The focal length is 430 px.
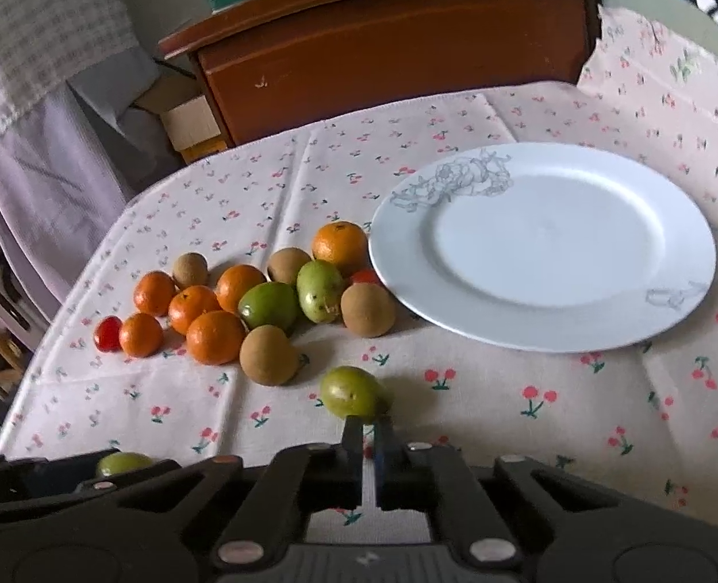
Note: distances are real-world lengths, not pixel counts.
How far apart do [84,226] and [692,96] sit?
80.4cm

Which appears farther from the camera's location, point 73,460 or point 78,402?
point 78,402

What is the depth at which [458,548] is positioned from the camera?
0.054m

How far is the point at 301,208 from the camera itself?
33.3 centimetres

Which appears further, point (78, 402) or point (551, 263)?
point (78, 402)

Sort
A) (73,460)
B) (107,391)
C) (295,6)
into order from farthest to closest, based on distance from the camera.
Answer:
(295,6) > (107,391) > (73,460)

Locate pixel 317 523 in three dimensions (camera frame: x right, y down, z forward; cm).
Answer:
(-1.6, 8.9, 14.8)

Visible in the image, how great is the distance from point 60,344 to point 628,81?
0.575 meters

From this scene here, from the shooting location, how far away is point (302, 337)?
8.95 inches

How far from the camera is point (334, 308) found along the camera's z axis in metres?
0.221

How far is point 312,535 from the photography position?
14.4 cm

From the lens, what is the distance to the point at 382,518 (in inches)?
5.61

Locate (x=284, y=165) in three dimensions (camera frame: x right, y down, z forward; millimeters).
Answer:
(-73, -126, 409)

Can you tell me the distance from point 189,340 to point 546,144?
0.284 meters

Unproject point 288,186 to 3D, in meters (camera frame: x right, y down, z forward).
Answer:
(-0.063, -0.094, 0.374)

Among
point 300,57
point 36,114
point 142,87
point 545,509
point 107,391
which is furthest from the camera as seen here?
point 142,87

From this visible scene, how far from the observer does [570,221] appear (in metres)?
0.235

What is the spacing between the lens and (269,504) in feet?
0.223

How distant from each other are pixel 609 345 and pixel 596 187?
0.149 meters

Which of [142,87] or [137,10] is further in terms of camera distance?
[137,10]

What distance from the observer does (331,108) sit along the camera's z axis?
460 millimetres

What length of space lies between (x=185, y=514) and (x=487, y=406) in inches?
5.29

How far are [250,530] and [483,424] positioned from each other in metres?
0.124
